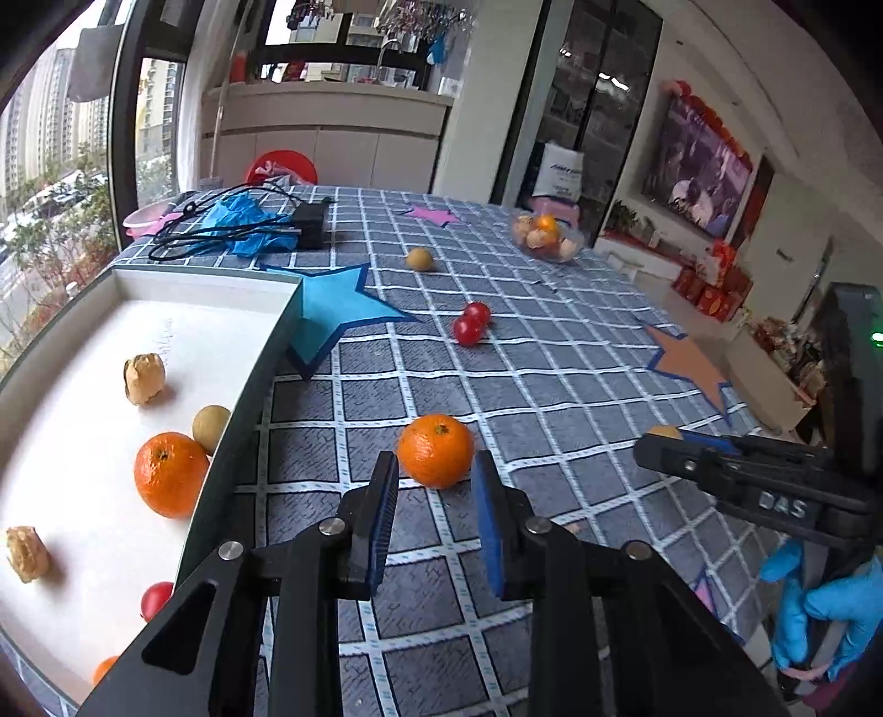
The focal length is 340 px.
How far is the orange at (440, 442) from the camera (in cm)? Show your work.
Actual size ≈ 3.4 cm
Edges: (417, 481), (455, 419)
Size in the image = √((455 − 417)² + (481 − 419)²) = 73 px
Distance = focal length × actual size / size in the image = 340 × 3.4 / 73 = 15.8 cm
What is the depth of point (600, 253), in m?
2.221
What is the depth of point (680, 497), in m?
0.185
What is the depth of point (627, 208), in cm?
217.7
